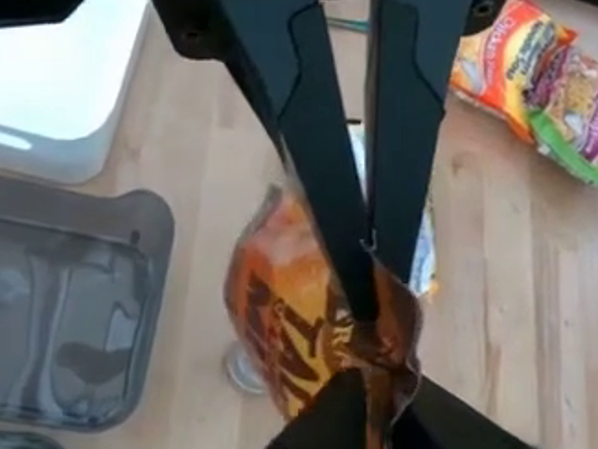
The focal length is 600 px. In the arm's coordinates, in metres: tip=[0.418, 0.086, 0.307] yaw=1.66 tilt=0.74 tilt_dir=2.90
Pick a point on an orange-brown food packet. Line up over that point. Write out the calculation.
Orange-brown food packet: pixel (304, 322)
Where the gripper would land: (372, 386)
Gap right in the picture ~ -0.010 m
Gap up in the picture ~ 0.016 m
Picture right, in the arm's axes = (cos(yaw), sin(yaw)) = (cos(1.66), sin(1.66)) = (-0.089, 0.996)
Picture up, in the arm's axes = (-sin(yaw), cos(yaw)) = (-0.996, -0.089)
Move = gap right * picture right + gap up * picture up = -0.010 * (-0.089, 0.996) + 0.016 * (-0.996, -0.089) = (-0.015, -0.011) m
Target = tip + move = (0.418, 0.086) + (-0.015, -0.011) = (0.403, 0.075) m
Length of the move = sqrt((-0.015)**2 + (-0.011)**2) = 0.019 m
Lined up before moving (within 0.02 m)? 0.019 < 0.02, so yes
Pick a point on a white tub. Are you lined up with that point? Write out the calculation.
White tub: pixel (0, 56)
Where the gripper would land: (372, 386)
Gap right in the picture ~ -0.149 m
Gap up in the picture ~ 0.247 m
Picture right, in the arm's axes = (cos(yaw), sin(yaw)) = (cos(1.66), sin(1.66)) = (-0.089, 0.996)
Picture up, in the arm's axes = (-sin(yaw), cos(yaw)) = (-0.996, -0.089)
Move = gap right * picture right + gap up * picture up = -0.149 * (-0.089, 0.996) + 0.247 * (-0.996, -0.089) = (-0.233, -0.170) m
Target = tip + move = (0.418, 0.086) + (-0.233, -0.170) = (0.185, -0.084) m
Length of the move = sqrt((-0.233)**2 + (-0.170)**2) = 0.288 m
Lined up (within 0.02 m)? 0.288 >= 0.02, so no
